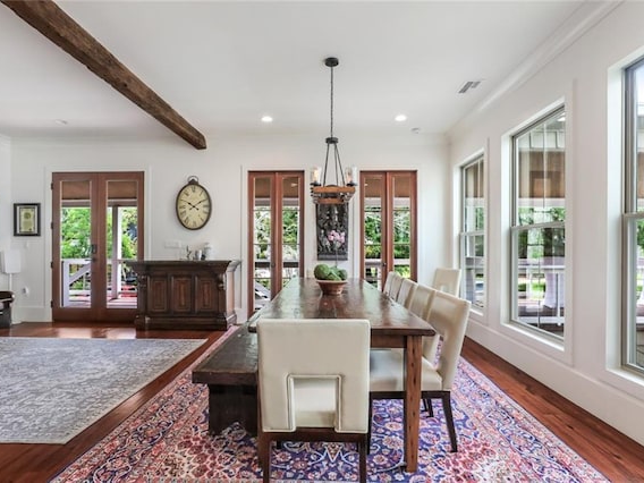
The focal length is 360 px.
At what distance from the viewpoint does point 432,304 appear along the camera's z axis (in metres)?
2.36

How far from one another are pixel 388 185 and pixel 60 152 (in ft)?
16.9

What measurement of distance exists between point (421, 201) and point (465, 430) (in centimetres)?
371

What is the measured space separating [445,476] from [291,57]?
3188 mm

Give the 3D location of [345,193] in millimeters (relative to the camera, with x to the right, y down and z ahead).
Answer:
(216, -449, 3332)

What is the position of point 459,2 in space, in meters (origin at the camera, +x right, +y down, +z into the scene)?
(0.93, -1.61, 2.42)

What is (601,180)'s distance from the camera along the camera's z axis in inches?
97.0

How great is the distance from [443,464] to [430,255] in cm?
379

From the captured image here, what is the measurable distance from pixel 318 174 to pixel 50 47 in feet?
7.90

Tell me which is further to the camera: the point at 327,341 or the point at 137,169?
the point at 137,169

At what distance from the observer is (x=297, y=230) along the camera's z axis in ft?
18.0

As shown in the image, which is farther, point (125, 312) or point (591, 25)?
point (125, 312)

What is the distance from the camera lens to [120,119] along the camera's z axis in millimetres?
4670

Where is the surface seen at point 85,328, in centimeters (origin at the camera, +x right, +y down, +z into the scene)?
(-339, 124, 510)

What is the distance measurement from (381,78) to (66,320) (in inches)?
226

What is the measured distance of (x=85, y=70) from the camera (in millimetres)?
3313

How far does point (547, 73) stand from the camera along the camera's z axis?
3.08 meters

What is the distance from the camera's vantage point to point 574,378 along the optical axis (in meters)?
2.69

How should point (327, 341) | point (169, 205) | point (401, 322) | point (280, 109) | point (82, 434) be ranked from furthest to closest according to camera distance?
point (169, 205), point (280, 109), point (82, 434), point (401, 322), point (327, 341)

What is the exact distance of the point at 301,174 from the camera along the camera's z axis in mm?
5462

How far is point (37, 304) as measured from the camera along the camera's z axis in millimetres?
5586

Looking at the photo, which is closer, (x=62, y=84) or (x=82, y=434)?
(x=82, y=434)

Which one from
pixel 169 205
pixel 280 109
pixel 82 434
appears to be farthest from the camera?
pixel 169 205
